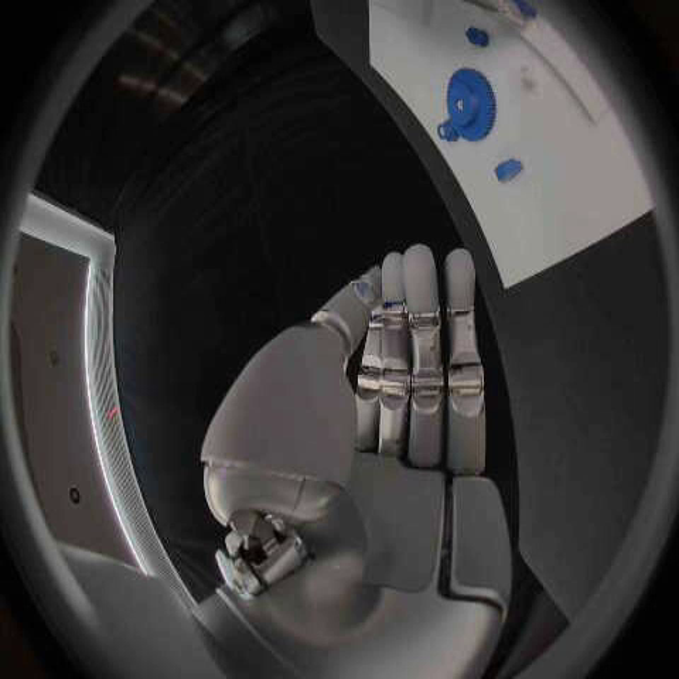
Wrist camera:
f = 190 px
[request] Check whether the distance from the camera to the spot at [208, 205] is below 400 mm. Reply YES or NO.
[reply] NO
